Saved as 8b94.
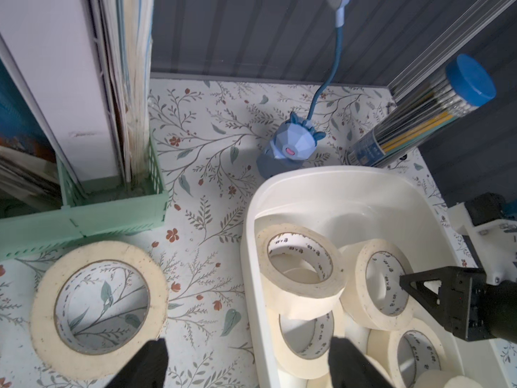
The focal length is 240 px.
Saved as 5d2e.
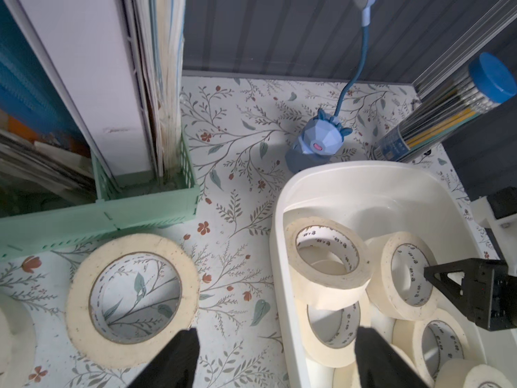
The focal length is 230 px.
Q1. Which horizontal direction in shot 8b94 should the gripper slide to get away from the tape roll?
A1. Right.

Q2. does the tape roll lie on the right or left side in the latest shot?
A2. Left.

